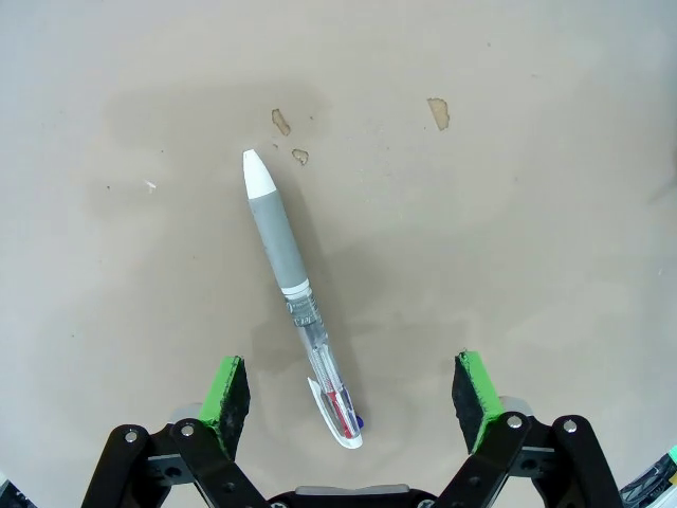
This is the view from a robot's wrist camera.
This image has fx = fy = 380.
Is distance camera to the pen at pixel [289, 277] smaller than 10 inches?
yes
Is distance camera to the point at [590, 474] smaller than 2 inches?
no
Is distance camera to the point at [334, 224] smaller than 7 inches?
yes
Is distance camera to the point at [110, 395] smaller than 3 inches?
no
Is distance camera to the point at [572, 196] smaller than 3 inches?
no
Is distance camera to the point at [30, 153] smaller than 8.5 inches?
yes
